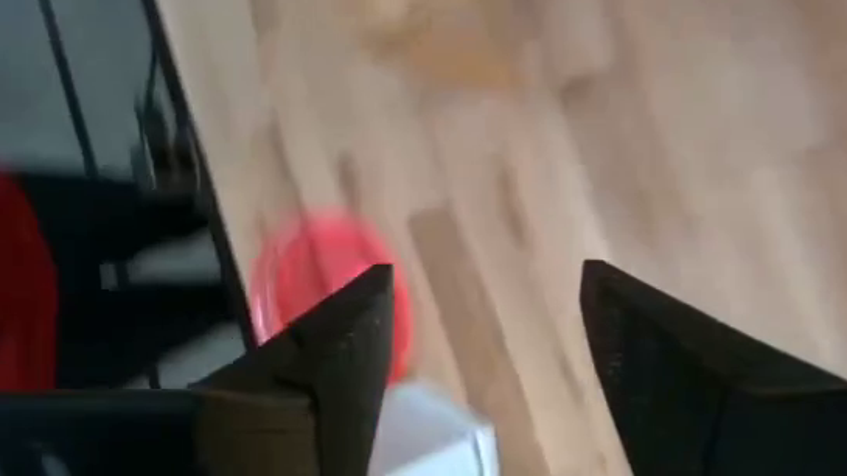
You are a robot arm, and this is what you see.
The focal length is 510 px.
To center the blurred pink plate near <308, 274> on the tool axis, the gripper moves 12.4 cm to the left and 15.6 cm down.
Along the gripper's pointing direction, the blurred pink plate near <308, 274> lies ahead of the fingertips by 28.3 cm.
